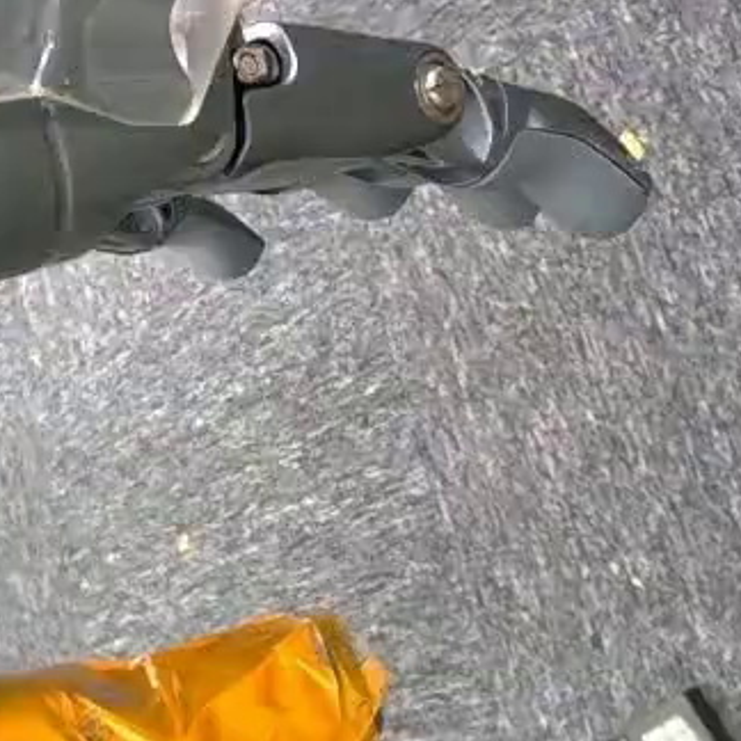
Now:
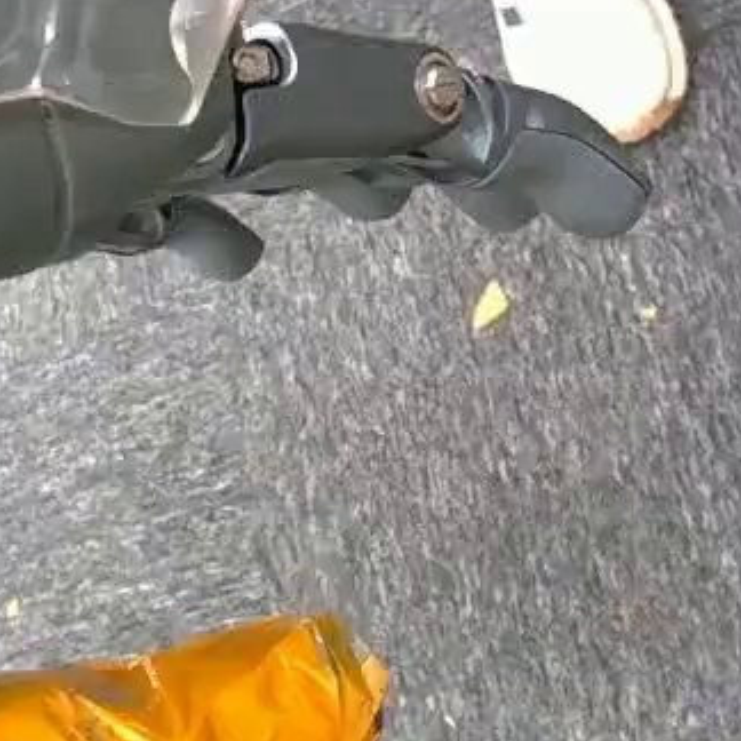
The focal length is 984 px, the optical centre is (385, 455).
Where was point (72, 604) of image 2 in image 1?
[240, 530]
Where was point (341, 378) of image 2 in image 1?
[480, 260]
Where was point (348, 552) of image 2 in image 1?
[510, 432]
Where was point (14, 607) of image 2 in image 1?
[185, 541]
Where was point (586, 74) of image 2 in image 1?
out of view
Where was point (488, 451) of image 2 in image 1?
[643, 305]
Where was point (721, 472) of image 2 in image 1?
out of view
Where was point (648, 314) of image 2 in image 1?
out of view
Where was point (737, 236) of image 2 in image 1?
out of view
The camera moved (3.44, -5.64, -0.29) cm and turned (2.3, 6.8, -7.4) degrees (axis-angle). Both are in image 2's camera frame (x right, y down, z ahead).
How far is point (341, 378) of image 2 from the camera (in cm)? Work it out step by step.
Match in image 1: (480, 260)
Lens distortion: small
Without the rotation = (480, 260) rotated by (-2.3, -6.8, 7.4) degrees = (384, 308)
Parallax in y = 308 − 378 = -70 px
Pixels from centre = 308 − 455 = -147 px
Depth = (focal length × move down − pixels from centre × move ahead) / parallax = (984 × (-5.64) − (-147) × (-0.29)) / (-70) = (-5549.76 − 42.63) / (-70) = -5592.39 / (-70) = 79.9 cm
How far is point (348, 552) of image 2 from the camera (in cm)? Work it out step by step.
Match in image 1: (510, 432)
Lens distortion: small
Without the rotation = (510, 432) rotated by (-2.3, -6.8, 7.4) degrees = (392, 480)
Parallax in y = 480 − 552 = -72 px
Pixels from centre = 480 − 455 = 25 px
Depth = (focal length × move down − pixels from centre × move ahead) / parallax = (984 × (-5.64) − 25 × (-0.29)) / (-72) = (-5549.76 − (-7.25)) / (-72) = -5542.51 / (-72) = 77.0 cm
